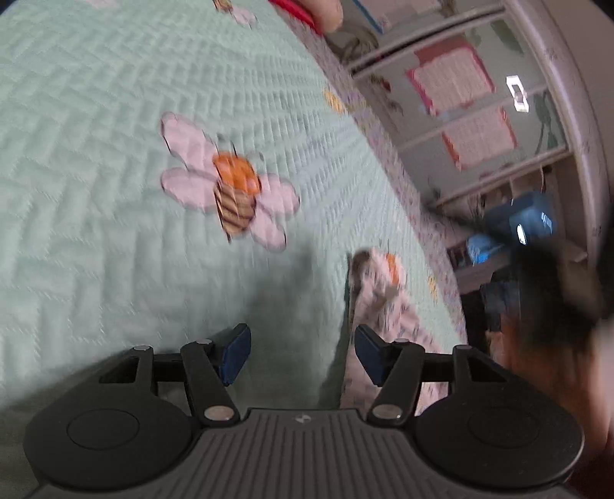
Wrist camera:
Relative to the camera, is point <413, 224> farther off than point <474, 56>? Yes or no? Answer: no
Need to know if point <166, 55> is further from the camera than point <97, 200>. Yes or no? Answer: yes
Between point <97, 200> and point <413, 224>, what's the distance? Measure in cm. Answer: roughly 98.4 centimeters
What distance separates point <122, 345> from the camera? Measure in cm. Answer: roughly 11.3 centimeters
